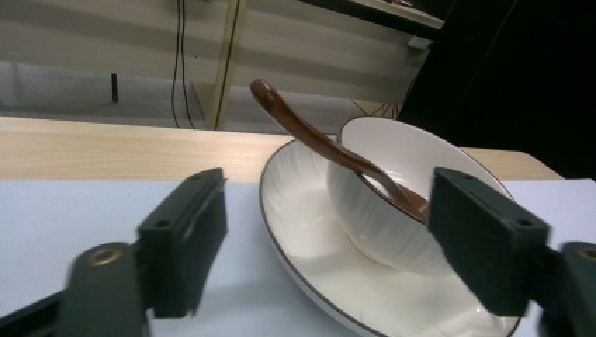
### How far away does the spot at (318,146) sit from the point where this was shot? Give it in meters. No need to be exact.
around 0.12 m

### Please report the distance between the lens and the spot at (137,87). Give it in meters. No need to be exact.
around 1.52 m

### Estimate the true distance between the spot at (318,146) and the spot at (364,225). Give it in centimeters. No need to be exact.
around 6 cm

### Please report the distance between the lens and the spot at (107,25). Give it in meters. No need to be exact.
around 1.01 m

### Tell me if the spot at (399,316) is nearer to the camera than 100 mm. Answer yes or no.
no

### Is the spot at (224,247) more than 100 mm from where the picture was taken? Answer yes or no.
yes

